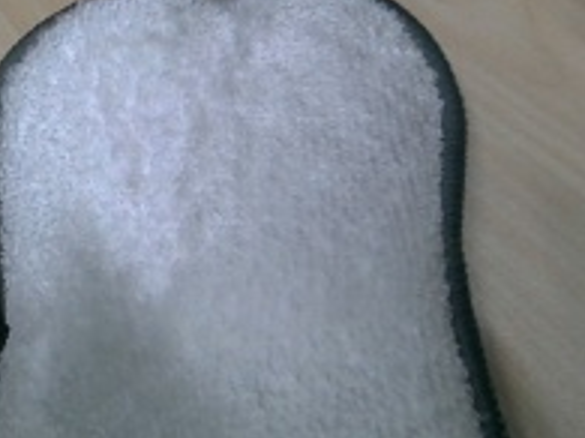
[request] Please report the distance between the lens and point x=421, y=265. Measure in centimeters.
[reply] approx. 12.9 centimeters
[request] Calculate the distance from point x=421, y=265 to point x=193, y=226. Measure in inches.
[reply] approx. 1.8 inches
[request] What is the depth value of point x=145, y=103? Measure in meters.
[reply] approx. 0.135 meters
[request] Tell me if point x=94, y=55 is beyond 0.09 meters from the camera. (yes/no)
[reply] yes
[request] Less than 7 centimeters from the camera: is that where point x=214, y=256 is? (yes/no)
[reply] no
